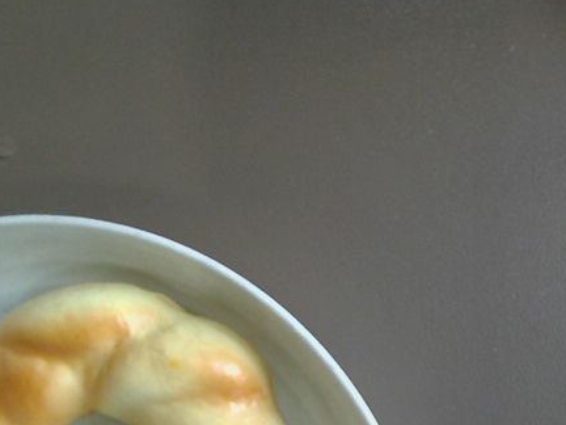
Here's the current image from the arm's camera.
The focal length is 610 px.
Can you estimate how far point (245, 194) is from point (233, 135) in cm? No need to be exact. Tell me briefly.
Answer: Close to 2 cm.
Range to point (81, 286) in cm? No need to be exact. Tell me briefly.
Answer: It's roughly 16 cm from the lens.
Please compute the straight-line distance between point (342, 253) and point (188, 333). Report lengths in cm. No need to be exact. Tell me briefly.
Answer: Around 5 cm.
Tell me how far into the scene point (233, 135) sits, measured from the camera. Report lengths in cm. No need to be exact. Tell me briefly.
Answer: About 18 cm from the camera.
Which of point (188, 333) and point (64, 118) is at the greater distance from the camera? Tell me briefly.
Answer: Point (64, 118) is farther.
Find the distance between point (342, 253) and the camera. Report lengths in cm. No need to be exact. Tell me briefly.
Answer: It's 17 cm away.
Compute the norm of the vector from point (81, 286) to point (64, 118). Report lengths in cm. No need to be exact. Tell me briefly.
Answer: About 6 cm apart.
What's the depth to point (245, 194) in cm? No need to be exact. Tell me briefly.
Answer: I'd estimate 18 cm.
